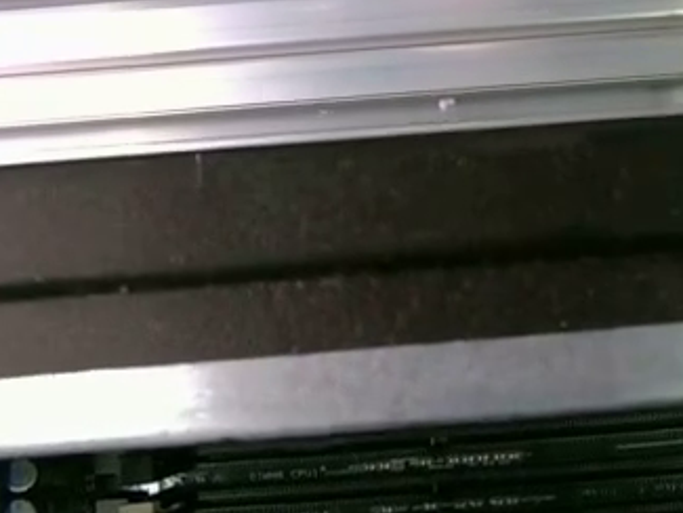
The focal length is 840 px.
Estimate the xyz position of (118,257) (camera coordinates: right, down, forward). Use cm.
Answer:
(-1.4, 0.0, 5.5)

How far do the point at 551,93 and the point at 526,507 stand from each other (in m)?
0.112

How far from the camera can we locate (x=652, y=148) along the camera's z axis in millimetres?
50

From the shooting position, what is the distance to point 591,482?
0.188 meters

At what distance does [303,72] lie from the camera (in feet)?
0.780

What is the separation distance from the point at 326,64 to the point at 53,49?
0.078 m

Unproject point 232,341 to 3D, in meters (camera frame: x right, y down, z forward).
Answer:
(-0.007, 0.005, 0.054)

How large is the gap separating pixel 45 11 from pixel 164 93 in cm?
4.3

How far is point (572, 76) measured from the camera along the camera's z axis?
0.227 meters

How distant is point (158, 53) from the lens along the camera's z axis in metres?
0.243

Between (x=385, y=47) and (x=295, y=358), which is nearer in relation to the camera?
(x=295, y=358)

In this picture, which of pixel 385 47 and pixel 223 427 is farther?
pixel 385 47

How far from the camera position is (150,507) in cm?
18.6

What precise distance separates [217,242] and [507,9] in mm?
197

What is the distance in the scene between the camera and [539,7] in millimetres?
229

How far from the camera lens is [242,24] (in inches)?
9.46

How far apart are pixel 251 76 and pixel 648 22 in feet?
0.372

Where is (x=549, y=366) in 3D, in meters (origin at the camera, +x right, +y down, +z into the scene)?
(0.013, 0.007, 0.051)

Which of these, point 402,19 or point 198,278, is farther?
point 402,19

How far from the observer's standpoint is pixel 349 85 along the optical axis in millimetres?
235
